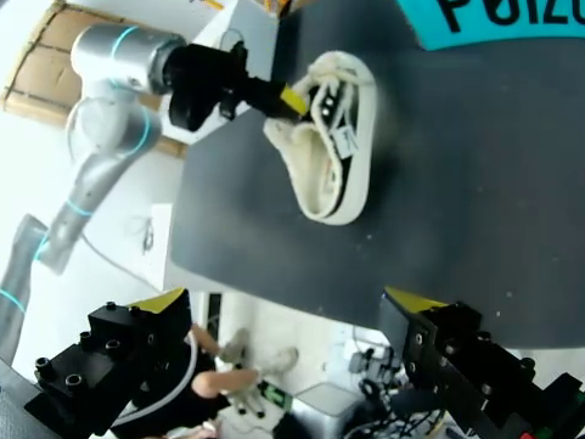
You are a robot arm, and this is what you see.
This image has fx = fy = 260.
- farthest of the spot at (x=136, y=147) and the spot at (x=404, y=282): spot at (x=136, y=147)
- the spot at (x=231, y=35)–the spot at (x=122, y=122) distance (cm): 31
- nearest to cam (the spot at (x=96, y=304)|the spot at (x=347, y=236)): spot at (x=347, y=236)
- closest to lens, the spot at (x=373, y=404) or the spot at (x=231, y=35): spot at (x=231, y=35)
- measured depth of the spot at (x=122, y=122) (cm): 30
